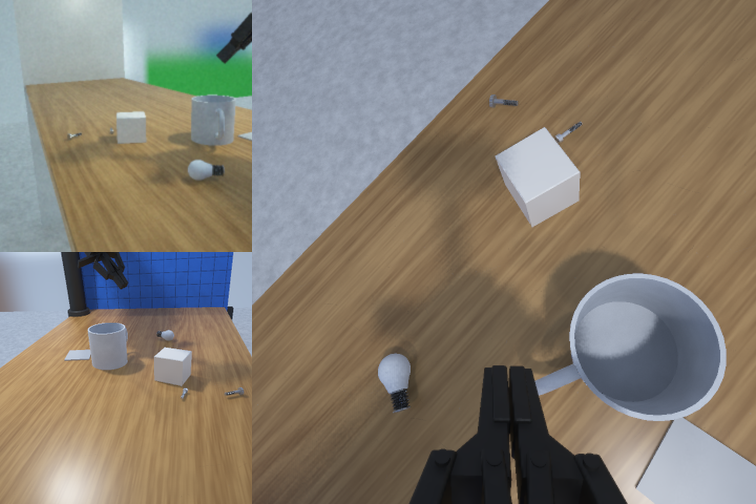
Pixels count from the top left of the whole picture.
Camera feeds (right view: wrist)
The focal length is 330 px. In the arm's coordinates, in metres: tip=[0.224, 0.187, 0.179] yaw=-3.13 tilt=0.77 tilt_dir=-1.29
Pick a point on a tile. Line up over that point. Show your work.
Tile: at (699, 471)
Spot straight below the gripper: (541, 375)
Gap right in the image ≈ 0.111 m
Gap up in the image ≈ -0.061 m
Image right, in the arm's axes = (cos(yaw), sin(yaw)) = (cos(-3.13), sin(-3.13)) = (-1.000, -0.012)
Image up, in the arm's axes = (-sin(yaw), cos(yaw)) = (0.012, -1.000)
Move = gap right × image right + gap up × image up = 0.111 × (-1.000, -0.012) + (-0.061) × (0.012, -1.000) = (-0.112, 0.060) m
New position = tip + move = (0.224, 0.187) + (-0.112, 0.060) = (0.112, 0.247) m
Length of the move = √((-0.112)² + 0.060²) = 0.127 m
Already lined up (within 0.02 m)? 0.127 ≥ 0.02, so no
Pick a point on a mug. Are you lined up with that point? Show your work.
Mug: at (643, 348)
Spot straight below the gripper: (541, 375)
Gap right in the image ≈ 0.085 m
Gap up in the image ≈ 0.023 m
Image right, in the arm's axes = (cos(yaw), sin(yaw)) = (cos(-3.13), sin(-3.13)) = (-1.000, -0.012)
Image up, in the arm's axes = (-sin(yaw), cos(yaw)) = (0.012, -1.000)
Move = gap right × image right + gap up × image up = 0.085 × (-1.000, -0.012) + 0.023 × (0.012, -1.000) = (-0.085, -0.024) m
New position = tip + move = (0.224, 0.187) + (-0.085, -0.024) = (0.139, 0.163) m
Length of the move = √((-0.085)² + (-0.024)²) = 0.088 m
Lined up (within 0.02 m)? 0.088 ≥ 0.02, so no
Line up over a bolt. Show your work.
Bolt: at (567, 133)
Spot straight below the gripper: (541, 375)
Gap right in the image ≈ 0.039 m
Gap up in the image ≈ 0.248 m
Image right, in the arm's axes = (cos(yaw), sin(yaw)) = (cos(-3.13), sin(-3.13)) = (-1.000, -0.012)
Image up, in the arm's axes = (-sin(yaw), cos(yaw)) = (0.012, -1.000)
Move = gap right × image right + gap up × image up = 0.039 × (-1.000, -0.012) + 0.248 × (0.012, -1.000) = (-0.036, -0.248) m
New position = tip + move = (0.224, 0.187) + (-0.036, -0.248) = (0.188, -0.061) m
Length of the move = √((-0.036)² + (-0.248)²) = 0.251 m
Already lined up (within 0.02 m)? 0.251 ≥ 0.02, so no
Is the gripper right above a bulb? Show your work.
Bulb: at (396, 379)
Spot straight below the gripper: (541, 375)
Gap right in the image ≈ -0.127 m
Gap up in the image ≈ -0.007 m
Image right, in the arm's axes = (cos(yaw), sin(yaw)) = (cos(-3.13), sin(-3.13)) = (-1.000, -0.012)
Image up, in the arm's axes = (-sin(yaw), cos(yaw)) = (0.012, -1.000)
Move = gap right × image right + gap up × image up = -0.127 × (-1.000, -0.012) + (-0.007) × (0.012, -1.000) = (0.127, 0.009) m
New position = tip + move = (0.224, 0.187) + (0.127, 0.009) = (0.351, 0.196) m
Length of the move = √(0.127² + 0.009²) = 0.127 m
Lined up (within 0.02 m)? 0.127 ≥ 0.02, so no
